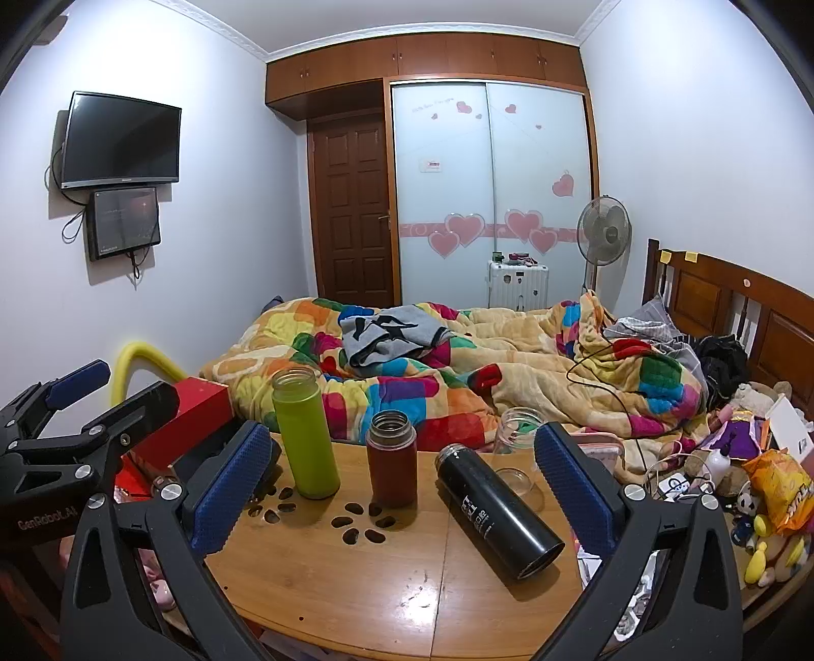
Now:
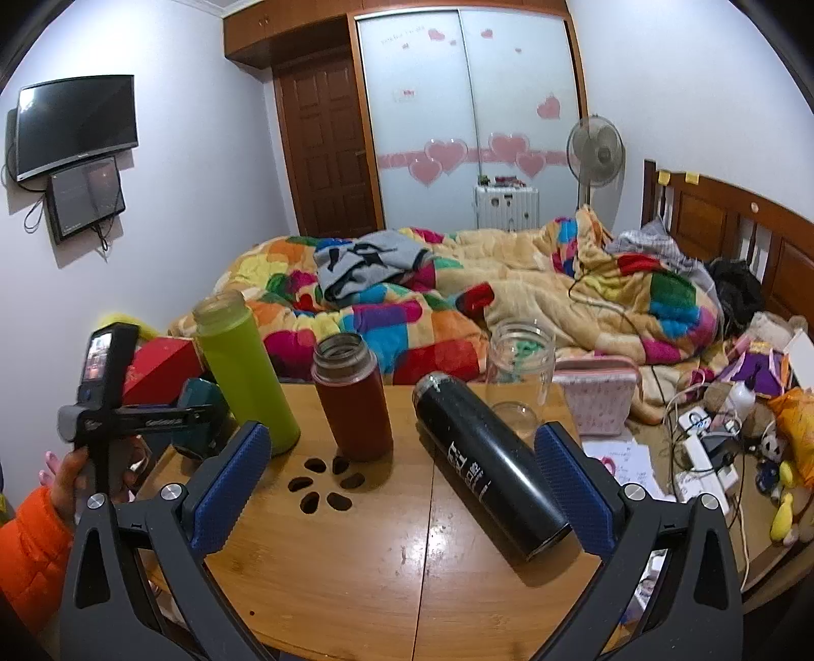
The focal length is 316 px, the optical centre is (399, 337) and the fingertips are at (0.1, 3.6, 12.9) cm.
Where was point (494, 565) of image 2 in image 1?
[493, 584]
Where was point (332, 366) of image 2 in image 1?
[384, 435]
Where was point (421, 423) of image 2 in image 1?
[441, 481]
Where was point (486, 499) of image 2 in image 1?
[489, 536]
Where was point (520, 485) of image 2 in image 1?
[514, 527]
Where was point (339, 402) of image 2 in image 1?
[382, 462]
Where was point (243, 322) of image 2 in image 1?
[314, 395]
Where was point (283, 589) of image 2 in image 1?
[329, 600]
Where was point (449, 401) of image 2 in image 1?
[465, 466]
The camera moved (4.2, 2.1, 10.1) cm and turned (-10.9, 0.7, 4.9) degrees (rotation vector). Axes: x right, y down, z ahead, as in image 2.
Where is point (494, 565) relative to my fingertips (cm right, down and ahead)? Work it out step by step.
In image 1: (493, 584)
Lens distortion: too large to triangulate
Depth ≈ 19.7 cm
Right of the camera ≈ 7.6 cm
Down from the camera ≈ 18.4 cm
From the fingertips = (right, down, depth) - fingertips = (7.6, 18.4, 19.7) - (0.1, 3.6, 12.9) = (7.5, 14.8, 6.8) cm
Between the fingers? no
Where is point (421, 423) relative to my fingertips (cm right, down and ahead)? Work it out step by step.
In image 1: (441, 481)
Lens distortion: too large to triangulate
Depth ≈ 31.9 cm
Right of the camera ≈ 2.2 cm
Down from the camera ≈ 8.9 cm
From the fingertips = (right, down, depth) - fingertips = (2.2, 8.9, 31.9) - (0.1, 3.6, 12.9) = (2.1, 5.3, 19.0) cm
Between the fingers? no
